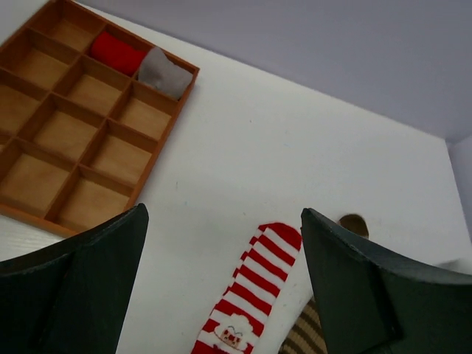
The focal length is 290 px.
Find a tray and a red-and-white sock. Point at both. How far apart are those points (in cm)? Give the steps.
Tray: at (85, 129), depth ~ 44.9 cm
Red-and-white sock: at (233, 328), depth ~ 41.7 cm
Offset in the image plane ~ 37.5 cm
Depth offset = 44.9 - 41.7 = 3.2 cm
Total distance = sqrt(offset in the image plane**2 + depth offset**2) = sqrt(37.5**2 + 3.2**2) = 37.6 cm
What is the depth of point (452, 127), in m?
0.77
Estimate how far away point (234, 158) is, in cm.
53.8
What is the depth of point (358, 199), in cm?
61.4
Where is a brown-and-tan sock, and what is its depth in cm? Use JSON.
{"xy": [305, 339], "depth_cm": 45.5}
